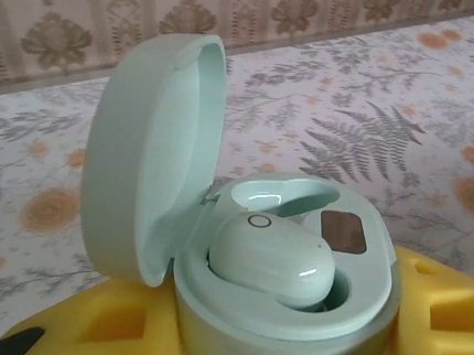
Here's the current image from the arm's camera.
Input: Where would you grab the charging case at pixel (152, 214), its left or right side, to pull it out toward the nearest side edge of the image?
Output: Left.
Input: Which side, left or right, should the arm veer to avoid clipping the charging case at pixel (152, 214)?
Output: Right.
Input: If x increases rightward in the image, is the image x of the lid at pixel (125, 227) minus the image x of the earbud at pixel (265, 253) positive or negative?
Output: Negative.
